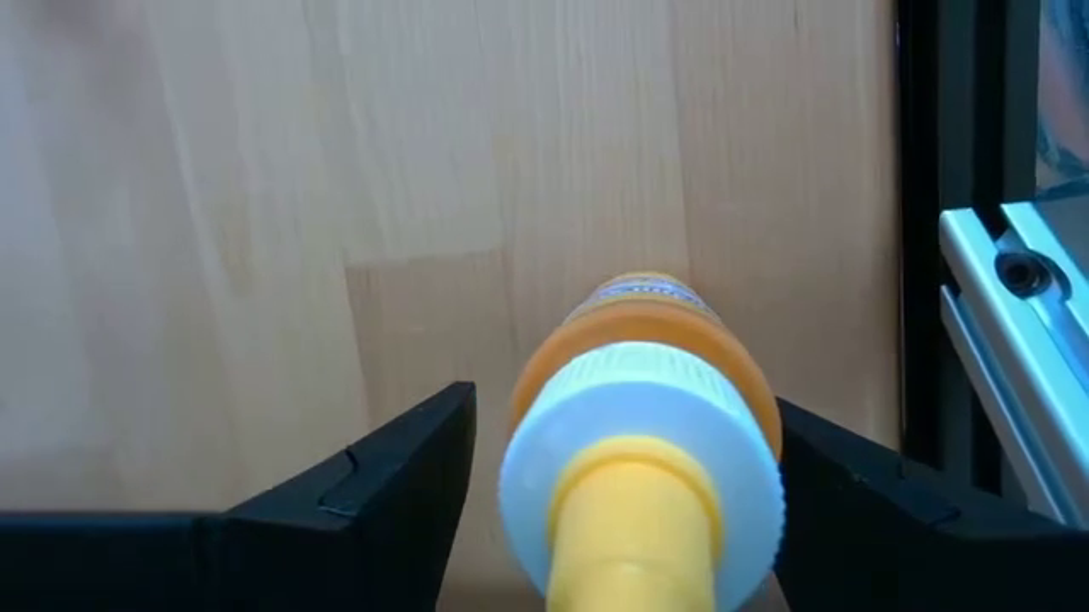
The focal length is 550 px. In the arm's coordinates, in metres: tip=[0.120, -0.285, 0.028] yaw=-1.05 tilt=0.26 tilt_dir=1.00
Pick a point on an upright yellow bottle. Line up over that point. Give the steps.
Upright yellow bottle: at (638, 459)
Spot straight below the gripper: (600, 407)
Offset right in the image ≈ 0.006 m
Offset up in the image ≈ 0.010 m (measured in the arm's xy plane; from this camera angle, the point appears below the landing spot)
Image right, in the arm's axes = (cos(yaw), sin(yaw)) = (cos(-1.05), sin(-1.05)) = (0.498, -0.867)
Image up, in the arm's axes = (-sin(yaw), cos(yaw)) = (0.867, 0.498)
Move = offset right × image right + offset up × image up = 0.006 × (0.498, -0.867) + 0.010 × (0.867, 0.498) = (0.012, 0.000) m
Target = tip + move = (0.120, -0.285) + (0.012, 0.000) = (0.132, -0.285) m
Length of the move = √(0.012² + 0.000²) = 0.012 m
Lined up already (within 0.02 m)? 0.012 < 0.02, so yes
